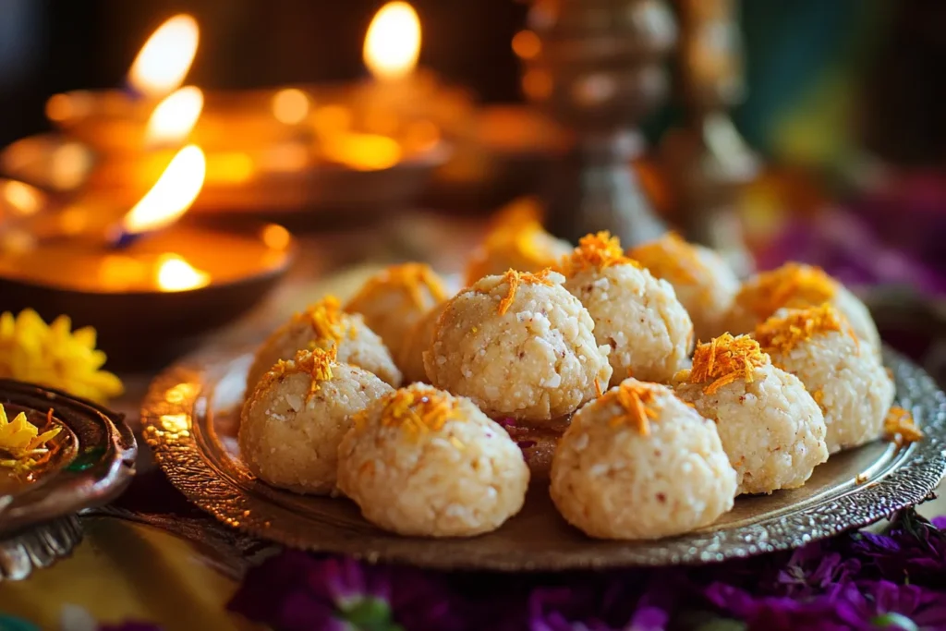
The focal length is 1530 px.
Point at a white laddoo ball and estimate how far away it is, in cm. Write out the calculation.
Position in the image: (431, 467)
Edges: (341, 445), (526, 487)
Span in the image = sqrt((526 - 341)^2 + (487 - 445)^2) = 190 px
Actual span: about 4.1 cm
Distance from the camera = focal length * actual span / span in the image = 1530 * 4.1 / 190 = 33.0 cm
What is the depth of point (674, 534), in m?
0.327
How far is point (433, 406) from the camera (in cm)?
33.3
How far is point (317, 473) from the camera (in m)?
0.347
